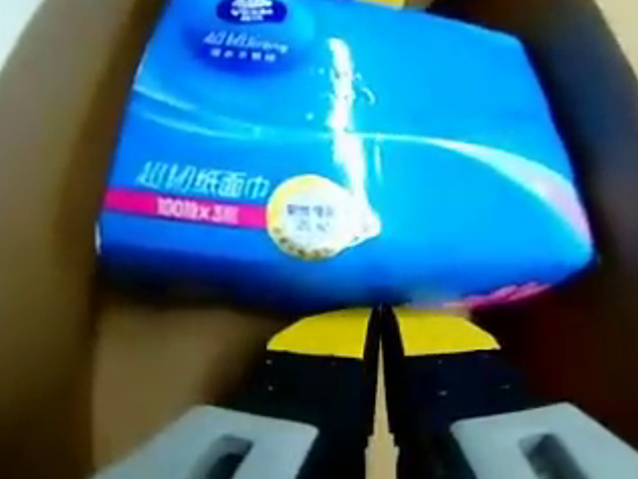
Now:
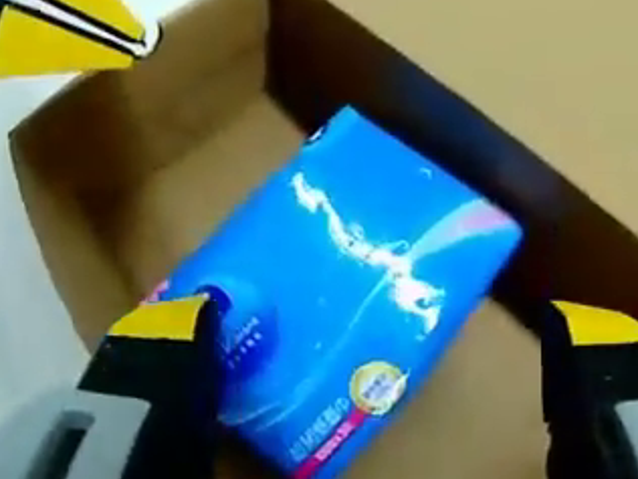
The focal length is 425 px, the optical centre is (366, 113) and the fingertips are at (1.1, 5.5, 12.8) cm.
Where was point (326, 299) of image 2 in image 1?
[373, 97]
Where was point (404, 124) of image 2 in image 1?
[550, 73]
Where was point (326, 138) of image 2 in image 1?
[477, 29]
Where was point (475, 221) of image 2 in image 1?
[559, 198]
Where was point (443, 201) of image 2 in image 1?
[539, 149]
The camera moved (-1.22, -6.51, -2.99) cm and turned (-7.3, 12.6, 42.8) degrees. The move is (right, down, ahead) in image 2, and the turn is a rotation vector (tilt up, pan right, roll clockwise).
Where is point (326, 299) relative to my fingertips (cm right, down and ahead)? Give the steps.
In image 1: (373, 97)
Lens distortion: large, but it has little effect on this depth
Corrected for the turn = (373, 97) rotated by (7.3, -12.6, -42.8) degrees = (253, 80)
Shift in y = 80 - 299 = -219 px
Pixels from centre = 80 - 113 = -33 px
Depth = (focal length * move down - pixels from centre * move ahead) / shift = (425 * (-6.51) - (-33) * (-2.99)) / (-219) = (-2766.75 - 98.67) / (-219) = -2865.42 / (-219) = 13.1 cm
Right of the camera ≈ -1.3 cm
Down from the camera ≈ 6.2 cm
From the fingertips = (right, down, depth) - fingertips = (-1.3, 6.2, 13.1) - (1.1, 5.5, 12.8) = (-2.4, 0.7, 0.3) cm
Would closing now pinch that exact spot? maybe
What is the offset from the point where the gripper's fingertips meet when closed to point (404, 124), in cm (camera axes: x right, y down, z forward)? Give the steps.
In image 1: (550, 73)
Lens distortion: large, but it has little effect on this depth
Corrected for the turn = (550, 73) rotated by (7.3, -12.6, -42.8) degrees = (367, -55)
Shift in y = -55 - 124 = -179 px
Pixels from centre = -55 - 113 = -168 px
Depth = (focal length * move down - pixels from centre * move ahead) / shift = (425 * (-6.51) - (-168) * (-2.99)) / (-179) = (-2766.75 - 502.32) / (-179) = -3269.07 / (-179) = 18.3 cm
Right of the camera = (x - centre x) * depth / focal length = (404 - 366) * 18.3 / 425 = 1.6 cm
Down from the camera = (y - centre y) * depth / focal length = (124 - 113) * 18.3 / 425 = 0.5 cm
From the fingertips = (right, down, depth) - fingertips = (1.6, 0.5, 18.3) - (1.1, 5.5, 12.8) = (0.5, -5.0, 5.5) cm
Would closing now pinch that exact spot? no
